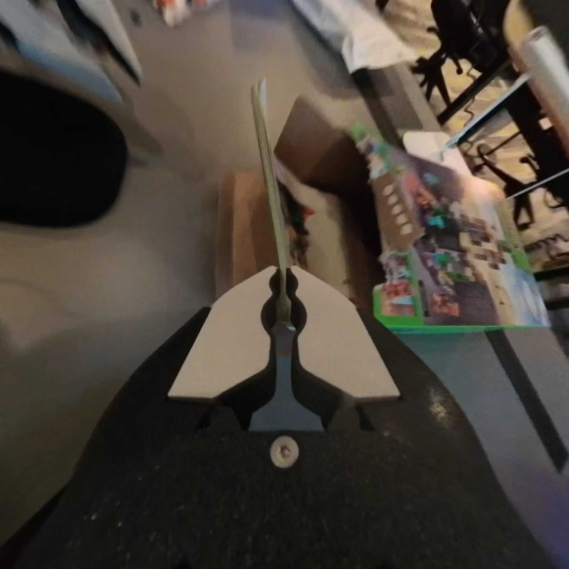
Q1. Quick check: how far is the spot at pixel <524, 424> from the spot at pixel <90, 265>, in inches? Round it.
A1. 23 inches

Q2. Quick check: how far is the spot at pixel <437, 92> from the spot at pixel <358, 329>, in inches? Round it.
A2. 120 inches

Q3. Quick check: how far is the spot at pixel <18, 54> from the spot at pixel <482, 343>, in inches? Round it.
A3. 25 inches

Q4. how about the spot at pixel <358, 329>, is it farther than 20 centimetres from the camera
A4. no

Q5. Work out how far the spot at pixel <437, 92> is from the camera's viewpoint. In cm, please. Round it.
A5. 217 centimetres

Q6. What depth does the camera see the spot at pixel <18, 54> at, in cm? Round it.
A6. 22 centimetres

